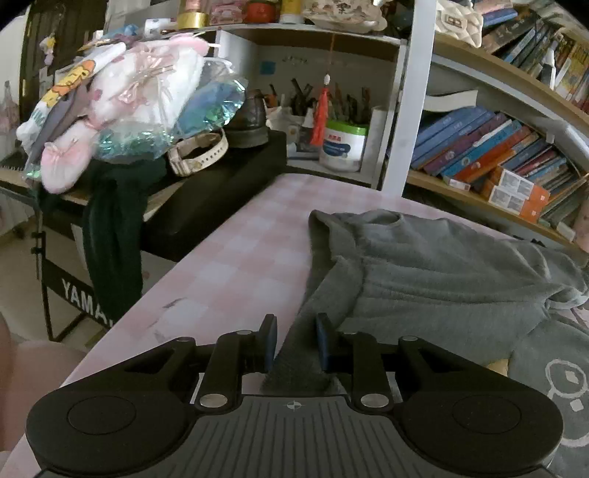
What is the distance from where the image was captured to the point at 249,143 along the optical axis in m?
0.398

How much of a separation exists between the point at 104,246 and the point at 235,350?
0.264 metres

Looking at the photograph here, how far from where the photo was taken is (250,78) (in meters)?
0.650

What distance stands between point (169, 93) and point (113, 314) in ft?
0.937

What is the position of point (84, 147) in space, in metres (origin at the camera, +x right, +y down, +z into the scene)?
(-0.253, -0.127, 0.239)

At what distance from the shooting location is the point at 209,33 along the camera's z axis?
0.452 metres

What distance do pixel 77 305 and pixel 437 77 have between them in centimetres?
124.5

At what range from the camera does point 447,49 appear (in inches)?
13.91

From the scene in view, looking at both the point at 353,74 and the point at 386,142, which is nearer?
the point at 386,142

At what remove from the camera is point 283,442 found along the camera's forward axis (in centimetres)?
4.6

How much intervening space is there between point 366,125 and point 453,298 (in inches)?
18.31

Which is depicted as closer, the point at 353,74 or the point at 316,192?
the point at 316,192

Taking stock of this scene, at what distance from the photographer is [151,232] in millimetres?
267

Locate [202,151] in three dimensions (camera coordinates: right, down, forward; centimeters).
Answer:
(-13.4, -14.7, 36.1)

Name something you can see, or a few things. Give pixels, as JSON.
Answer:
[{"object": "ribbed cuff", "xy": [295, 371]}, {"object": "sweater", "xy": [442, 268]}]

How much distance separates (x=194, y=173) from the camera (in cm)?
34.5

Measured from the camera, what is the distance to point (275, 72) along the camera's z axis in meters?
0.672

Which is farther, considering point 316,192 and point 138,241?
point 316,192
